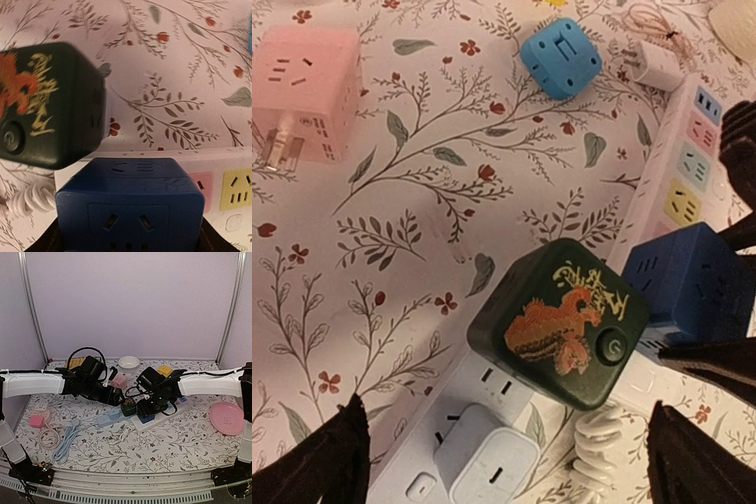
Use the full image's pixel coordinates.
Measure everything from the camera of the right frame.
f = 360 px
approach-axis distance from the jaw tips to the white charger at column 483, row 457 - 0.016m
the pink cube at column 295, row 95 approach depth from the jaw tips - 0.099m
fingertips to the light blue cube at column 559, row 58 along approach axis - 0.218m
the pink cube at column 295, row 95 left-right relation to gripper - left
jaw alignment to the light blue cube at column 559, row 58 - 0.038m to the right; 0.111m up
pre-approach TCP alignment for the white charger at column 483, row 457 - 0.010m to the left; 0.043m down
